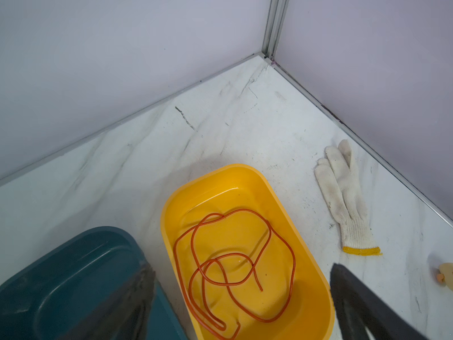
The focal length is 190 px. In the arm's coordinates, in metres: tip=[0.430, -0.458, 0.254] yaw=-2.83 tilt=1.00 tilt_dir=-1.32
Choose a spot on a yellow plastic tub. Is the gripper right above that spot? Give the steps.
Yellow plastic tub: at (233, 188)
Where the gripper would land: (227, 284)
Gap right in the image ≈ 0.004 m
Gap up in the image ≈ 0.140 m
Image right, in the arm's axes = (cos(yaw), sin(yaw)) = (cos(-2.83), sin(-2.83)) = (-0.952, -0.307)
Image up, in the arm's axes = (-sin(yaw), cos(yaw)) = (0.307, -0.952)
Move = gap right × image right + gap up × image up = 0.004 × (-0.952, -0.307) + 0.140 × (0.307, -0.952) = (0.039, -0.135) m
Target = tip + move = (0.430, -0.458) + (0.039, -0.135) = (0.469, -0.593) m
Length of the move = √(0.039² + (-0.135)²) = 0.141 m
Lined up (within 0.02 m)? 0.141 ≥ 0.02, so no
